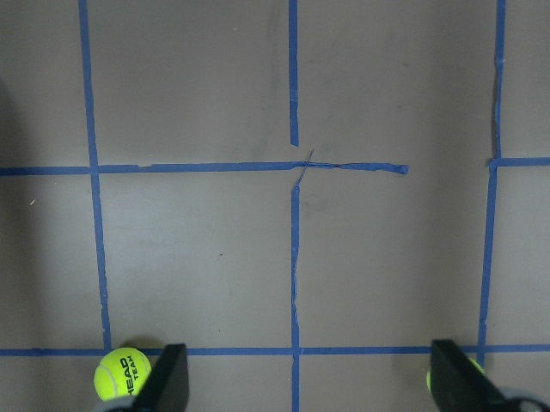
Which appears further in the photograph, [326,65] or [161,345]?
[161,345]

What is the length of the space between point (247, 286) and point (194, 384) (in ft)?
0.503

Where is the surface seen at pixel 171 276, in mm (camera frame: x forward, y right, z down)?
(506, -133, 88)

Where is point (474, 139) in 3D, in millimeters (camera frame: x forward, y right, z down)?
(476, 237, -81)

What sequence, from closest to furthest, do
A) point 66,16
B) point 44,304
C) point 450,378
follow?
point 450,378
point 66,16
point 44,304

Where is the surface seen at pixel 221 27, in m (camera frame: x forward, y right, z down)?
(0.461, -0.063, -0.208)

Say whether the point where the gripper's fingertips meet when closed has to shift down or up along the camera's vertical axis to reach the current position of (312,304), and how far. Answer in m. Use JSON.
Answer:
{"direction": "down", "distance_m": 0.066}

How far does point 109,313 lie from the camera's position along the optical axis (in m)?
0.514

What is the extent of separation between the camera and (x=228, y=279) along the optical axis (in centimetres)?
50.5

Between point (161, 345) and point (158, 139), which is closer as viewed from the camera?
point (158, 139)

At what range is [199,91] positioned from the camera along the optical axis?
18.58 inches

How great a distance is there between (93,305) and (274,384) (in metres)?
0.257

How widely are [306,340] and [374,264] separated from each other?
0.131 m

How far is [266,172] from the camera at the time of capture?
0.485 meters

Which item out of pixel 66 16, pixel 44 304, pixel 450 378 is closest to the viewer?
pixel 450 378

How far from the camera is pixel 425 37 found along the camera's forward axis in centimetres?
46.0

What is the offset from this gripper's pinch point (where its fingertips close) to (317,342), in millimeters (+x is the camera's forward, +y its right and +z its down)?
(355, 41, 118)

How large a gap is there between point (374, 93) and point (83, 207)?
379 millimetres

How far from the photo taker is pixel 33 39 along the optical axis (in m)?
0.466

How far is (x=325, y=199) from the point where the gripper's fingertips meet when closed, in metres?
0.339

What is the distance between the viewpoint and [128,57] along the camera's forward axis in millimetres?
467

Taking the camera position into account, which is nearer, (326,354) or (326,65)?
(326,65)

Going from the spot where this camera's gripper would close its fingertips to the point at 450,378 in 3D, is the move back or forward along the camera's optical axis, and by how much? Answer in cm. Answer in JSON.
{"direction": "back", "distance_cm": 3.3}

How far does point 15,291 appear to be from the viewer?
1.678 feet

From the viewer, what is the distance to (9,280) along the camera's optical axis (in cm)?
50.9

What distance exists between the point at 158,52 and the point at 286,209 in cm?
23.8

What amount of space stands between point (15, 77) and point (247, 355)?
44.6cm
